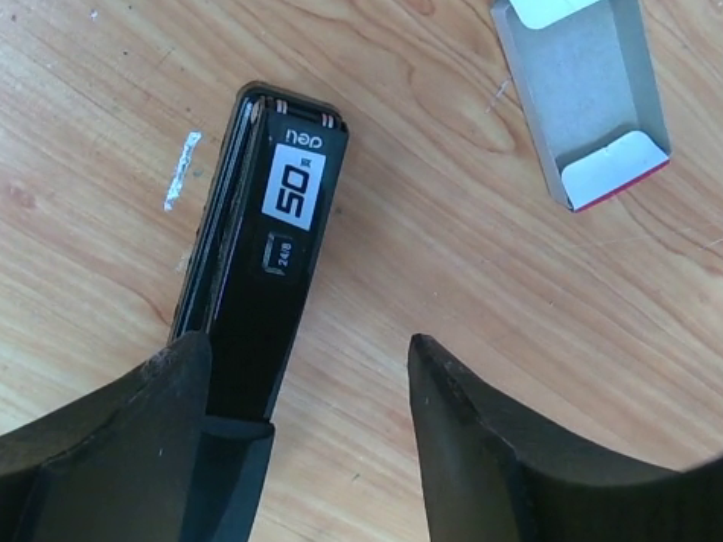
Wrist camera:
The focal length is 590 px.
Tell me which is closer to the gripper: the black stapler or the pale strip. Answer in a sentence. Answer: The hand is nearer to either the black stapler or the pale strip, and that one is the black stapler.
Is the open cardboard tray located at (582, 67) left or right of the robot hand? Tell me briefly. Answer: The open cardboard tray lies to the gripper's right.
